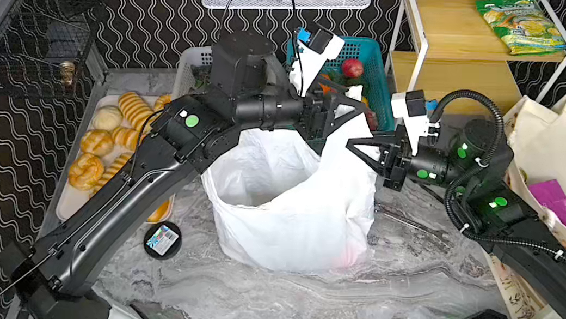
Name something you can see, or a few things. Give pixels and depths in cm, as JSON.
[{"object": "purple snack bag", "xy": [551, 193], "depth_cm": 81.1}, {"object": "green yellow snack bag", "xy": [524, 29], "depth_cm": 80.1}]
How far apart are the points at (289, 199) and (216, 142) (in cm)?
26.9
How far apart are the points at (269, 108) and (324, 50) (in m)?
0.103
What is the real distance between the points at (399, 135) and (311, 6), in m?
0.424
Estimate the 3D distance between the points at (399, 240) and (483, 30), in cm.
48.7
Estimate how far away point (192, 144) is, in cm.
45.0
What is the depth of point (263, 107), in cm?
52.6
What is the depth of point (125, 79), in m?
1.215
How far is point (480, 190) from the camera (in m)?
0.576
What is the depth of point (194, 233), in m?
0.914
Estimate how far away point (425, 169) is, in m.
0.612
